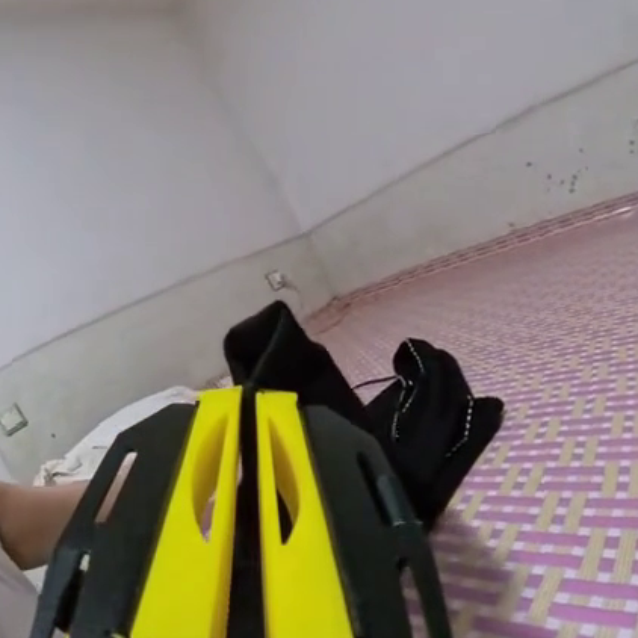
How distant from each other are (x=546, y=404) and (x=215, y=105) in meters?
2.365

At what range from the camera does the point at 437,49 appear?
1.606 m

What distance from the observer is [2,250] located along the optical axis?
1.368m

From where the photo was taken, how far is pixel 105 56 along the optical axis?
1.853 metres

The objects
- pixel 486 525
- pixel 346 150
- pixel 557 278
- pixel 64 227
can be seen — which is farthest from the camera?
pixel 346 150

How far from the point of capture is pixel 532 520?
344mm

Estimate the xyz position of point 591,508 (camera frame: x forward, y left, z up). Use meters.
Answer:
(0.321, -0.253, -0.156)

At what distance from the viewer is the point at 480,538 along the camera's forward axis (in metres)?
0.355

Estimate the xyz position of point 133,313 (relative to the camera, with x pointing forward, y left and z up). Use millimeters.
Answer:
(1684, 772, 40)

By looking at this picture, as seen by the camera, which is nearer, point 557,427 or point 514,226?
point 557,427

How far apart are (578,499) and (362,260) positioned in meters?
2.060

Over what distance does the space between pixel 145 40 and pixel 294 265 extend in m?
1.559

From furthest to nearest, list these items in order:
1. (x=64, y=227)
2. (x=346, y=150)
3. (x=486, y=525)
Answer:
(x=346, y=150) → (x=64, y=227) → (x=486, y=525)

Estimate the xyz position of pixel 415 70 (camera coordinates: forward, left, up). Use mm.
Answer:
(1712, -441, 1080)

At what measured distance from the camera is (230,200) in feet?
7.135

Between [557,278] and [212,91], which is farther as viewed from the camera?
[212,91]

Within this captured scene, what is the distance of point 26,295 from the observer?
139.8 cm

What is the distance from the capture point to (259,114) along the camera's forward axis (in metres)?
2.293

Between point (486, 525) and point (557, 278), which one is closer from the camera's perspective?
point (486, 525)

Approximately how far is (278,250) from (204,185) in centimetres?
52.1

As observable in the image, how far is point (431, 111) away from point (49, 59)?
1802 mm

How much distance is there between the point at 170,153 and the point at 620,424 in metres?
2.135

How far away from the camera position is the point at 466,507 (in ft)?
1.340
